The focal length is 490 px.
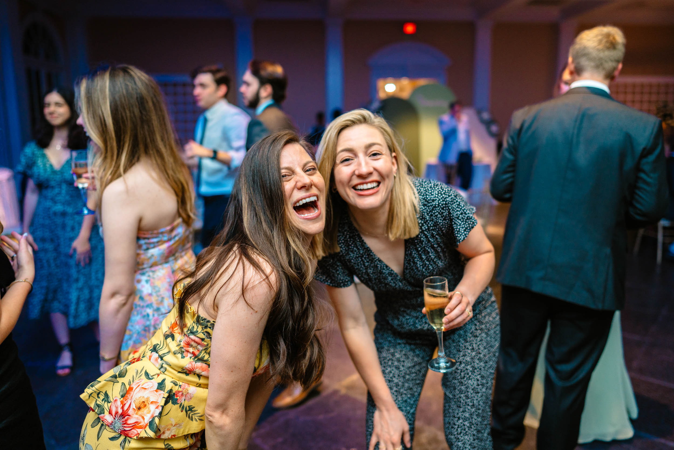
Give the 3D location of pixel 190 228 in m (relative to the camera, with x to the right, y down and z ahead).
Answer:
(-0.55, 0.01, 1.84)

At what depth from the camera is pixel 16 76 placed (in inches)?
278

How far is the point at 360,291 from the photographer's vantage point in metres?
4.14

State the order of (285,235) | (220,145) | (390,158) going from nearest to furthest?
1. (285,235)
2. (390,158)
3. (220,145)

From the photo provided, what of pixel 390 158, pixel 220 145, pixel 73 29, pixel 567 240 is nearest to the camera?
pixel 390 158

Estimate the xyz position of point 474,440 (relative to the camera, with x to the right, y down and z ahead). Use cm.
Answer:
(41, 64, 145)

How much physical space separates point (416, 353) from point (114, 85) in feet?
4.30

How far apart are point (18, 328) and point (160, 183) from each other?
263 cm

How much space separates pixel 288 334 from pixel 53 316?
2.33 meters

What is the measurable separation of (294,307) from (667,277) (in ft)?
15.0

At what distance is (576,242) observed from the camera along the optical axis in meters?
1.87

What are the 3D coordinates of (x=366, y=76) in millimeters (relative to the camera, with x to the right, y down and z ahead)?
(651, -3322, 10992)

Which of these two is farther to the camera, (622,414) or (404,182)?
(622,414)

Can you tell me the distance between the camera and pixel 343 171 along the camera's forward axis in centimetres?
139

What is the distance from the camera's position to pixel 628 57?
37.2ft

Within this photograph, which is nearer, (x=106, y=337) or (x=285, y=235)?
(x=285, y=235)

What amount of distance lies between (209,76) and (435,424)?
2.47 metres

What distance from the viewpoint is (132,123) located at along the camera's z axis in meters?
1.62

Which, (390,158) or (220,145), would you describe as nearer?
(390,158)

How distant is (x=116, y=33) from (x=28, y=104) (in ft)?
11.1

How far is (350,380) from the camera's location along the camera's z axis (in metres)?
2.77

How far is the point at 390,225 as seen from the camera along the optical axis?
147cm

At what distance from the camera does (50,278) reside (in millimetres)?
2908
